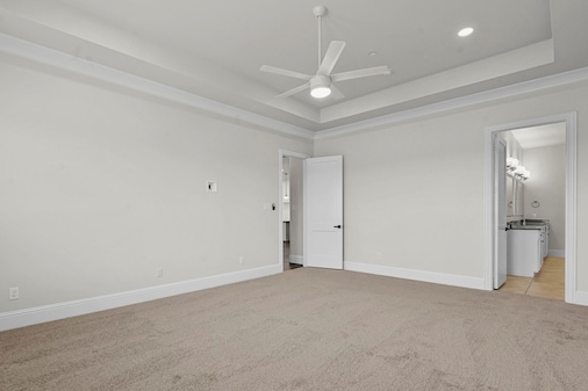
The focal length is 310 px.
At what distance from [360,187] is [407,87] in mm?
1911

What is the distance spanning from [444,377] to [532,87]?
3.99m

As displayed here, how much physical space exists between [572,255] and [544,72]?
2.28m

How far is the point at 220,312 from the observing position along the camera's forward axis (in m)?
3.49

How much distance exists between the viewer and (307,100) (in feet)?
18.4

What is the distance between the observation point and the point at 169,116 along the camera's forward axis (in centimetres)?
428

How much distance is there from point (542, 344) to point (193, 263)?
13.2 feet

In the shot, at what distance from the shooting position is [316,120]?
19.6ft

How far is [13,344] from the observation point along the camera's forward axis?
2.54 metres

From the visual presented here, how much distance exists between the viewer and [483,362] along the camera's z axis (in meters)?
2.43

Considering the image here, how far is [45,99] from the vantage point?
126 inches

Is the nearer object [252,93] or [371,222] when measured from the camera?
[252,93]

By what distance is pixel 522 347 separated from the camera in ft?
8.93

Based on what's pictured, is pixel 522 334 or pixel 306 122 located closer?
pixel 522 334

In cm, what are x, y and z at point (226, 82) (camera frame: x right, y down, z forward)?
(-95, -154, 433)

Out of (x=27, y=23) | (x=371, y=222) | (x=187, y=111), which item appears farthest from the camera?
(x=371, y=222)

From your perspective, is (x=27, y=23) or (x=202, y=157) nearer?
(x=27, y=23)

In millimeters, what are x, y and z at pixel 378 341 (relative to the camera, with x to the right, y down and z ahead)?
(744, 1315, 2772)

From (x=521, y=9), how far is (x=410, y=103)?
1.91 m

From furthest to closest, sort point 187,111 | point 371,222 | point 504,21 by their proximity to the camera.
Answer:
point 371,222 → point 187,111 → point 504,21

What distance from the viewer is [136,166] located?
12.8ft

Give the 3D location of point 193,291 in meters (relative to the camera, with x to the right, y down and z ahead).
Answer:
(-1.47, 1.41, 4.38)

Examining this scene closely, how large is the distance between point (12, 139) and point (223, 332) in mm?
2829
